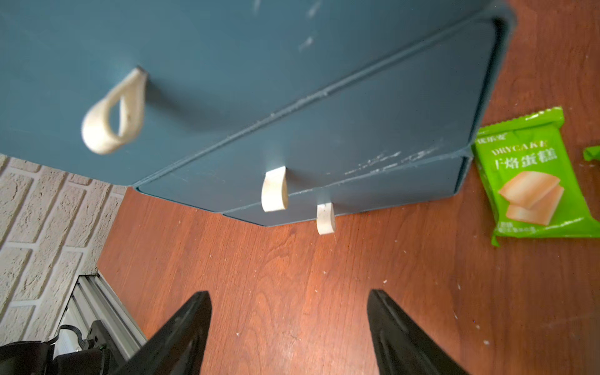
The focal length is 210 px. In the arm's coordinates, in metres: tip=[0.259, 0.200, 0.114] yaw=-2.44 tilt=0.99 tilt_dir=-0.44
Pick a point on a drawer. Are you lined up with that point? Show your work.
Drawer: at (430, 180)
Where the gripper would land if lowered straight down: (359, 294)
Error right in the image ≈ 0.065 m
Error up in the image ≈ 0.064 m
Image right, in the arm's axes = (cos(yaw), sin(yaw)) = (cos(-2.44), sin(-2.44)) = (-0.764, -0.645)
Image up, in the arm's axes = (-sin(yaw), cos(yaw)) = (0.645, -0.764)
Move = error right × image right + error up × image up = 0.065 × (-0.764, -0.645) + 0.064 × (0.645, -0.764) = (-0.008, -0.091) m
Target = tip + move = (0.259, 0.200) + (-0.008, -0.091) = (0.251, 0.109) m
Length of the move = √((-0.008)² + (-0.091)²) = 0.091 m
Lined up (within 0.02 m)? 0.091 ≥ 0.02, so no
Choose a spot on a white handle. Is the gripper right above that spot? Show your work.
White handle: at (101, 139)
Where the gripper would land if lowered straight down: (359, 294)
Error right in the image ≈ -0.011 m
Error up in the image ≈ 0.041 m
Image right, in the arm's axes = (cos(yaw), sin(yaw)) = (cos(-2.44), sin(-2.44)) = (-0.764, -0.645)
Image up, in the arm's axes = (-sin(yaw), cos(yaw)) = (0.645, -0.764)
Move = error right × image right + error up × image up = -0.011 × (-0.764, -0.645) + 0.041 × (0.645, -0.764) = (0.035, -0.024) m
Target = tip + move = (0.259, 0.200) + (0.035, -0.024) = (0.294, 0.176) m
Length of the move = √(0.035² + (-0.024)²) = 0.042 m
Lined up (within 0.02 m)? 0.042 ≥ 0.02, so no
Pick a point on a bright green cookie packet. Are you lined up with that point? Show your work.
Bright green cookie packet: at (538, 203)
Where the gripper would land if lowered straight down: (359, 294)
Error right in the image ≈ 0.116 m
Error up in the image ≈ 0.050 m
Image right, in the arm's axes = (cos(yaw), sin(yaw)) = (cos(-2.44), sin(-2.44)) = (-0.764, -0.645)
Image up, in the arm's axes = (-sin(yaw), cos(yaw)) = (0.645, -0.764)
Move = error right × image right + error up × image up = 0.116 × (-0.764, -0.645) + 0.050 × (0.645, -0.764) = (-0.056, -0.113) m
Target = tip + move = (0.259, 0.200) + (-0.056, -0.113) = (0.203, 0.087) m
Length of the move = √((-0.056)² + (-0.113)²) = 0.126 m
Lined up (within 0.02 m)? 0.126 ≥ 0.02, so no
